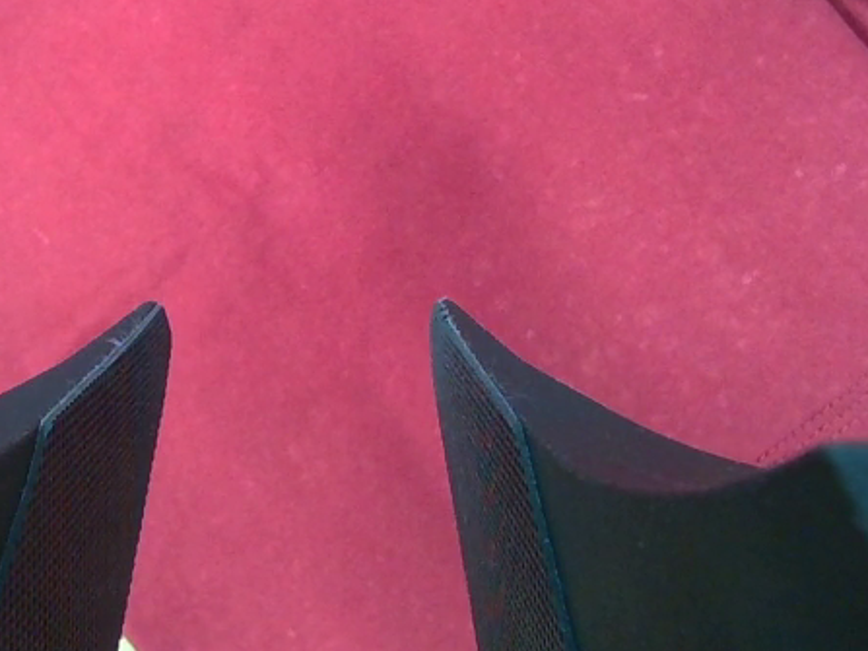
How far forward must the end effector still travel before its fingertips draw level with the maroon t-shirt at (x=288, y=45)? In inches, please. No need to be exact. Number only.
5
